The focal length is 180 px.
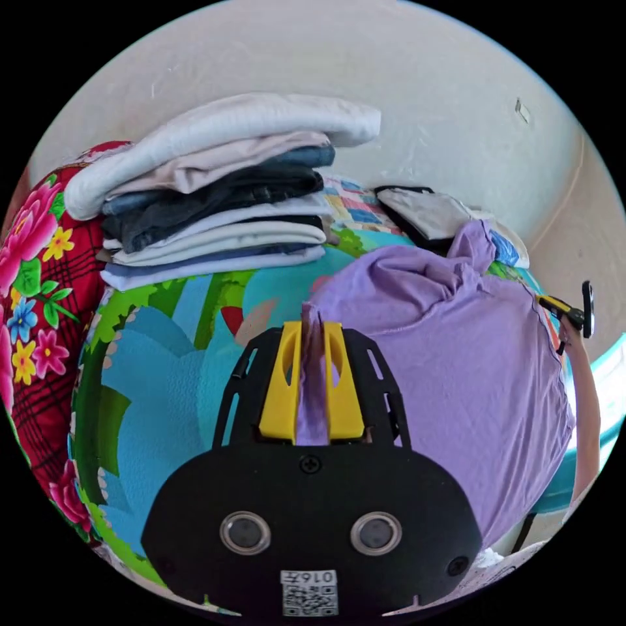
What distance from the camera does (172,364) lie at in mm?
173

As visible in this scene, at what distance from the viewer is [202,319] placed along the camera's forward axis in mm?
209

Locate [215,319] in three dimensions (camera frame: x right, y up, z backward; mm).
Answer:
(-126, -2, -213)

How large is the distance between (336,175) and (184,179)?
1.734 feet

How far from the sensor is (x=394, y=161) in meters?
0.444

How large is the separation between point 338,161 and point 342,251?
401mm

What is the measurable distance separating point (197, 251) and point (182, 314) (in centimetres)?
8.7

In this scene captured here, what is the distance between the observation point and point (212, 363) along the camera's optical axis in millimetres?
184

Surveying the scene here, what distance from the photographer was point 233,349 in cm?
19.6

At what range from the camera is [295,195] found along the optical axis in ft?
0.715

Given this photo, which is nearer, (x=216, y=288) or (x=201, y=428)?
(x=201, y=428)

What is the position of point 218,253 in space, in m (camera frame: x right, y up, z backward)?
(-0.139, 0.092, -0.233)

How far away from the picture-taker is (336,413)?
2.63 inches

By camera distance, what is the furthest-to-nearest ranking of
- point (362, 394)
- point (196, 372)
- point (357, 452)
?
point (196, 372)
point (362, 394)
point (357, 452)

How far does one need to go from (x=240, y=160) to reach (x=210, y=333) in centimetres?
20.6

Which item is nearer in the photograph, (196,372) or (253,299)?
(196,372)

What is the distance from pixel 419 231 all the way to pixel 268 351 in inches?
16.68

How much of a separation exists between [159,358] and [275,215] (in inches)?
8.97

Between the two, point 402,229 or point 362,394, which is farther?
point 402,229

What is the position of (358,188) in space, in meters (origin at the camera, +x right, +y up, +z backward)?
(0.152, 0.449, -0.530)

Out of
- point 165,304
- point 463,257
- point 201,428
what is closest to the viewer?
point 201,428

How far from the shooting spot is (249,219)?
200mm

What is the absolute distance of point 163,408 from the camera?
0.476 feet
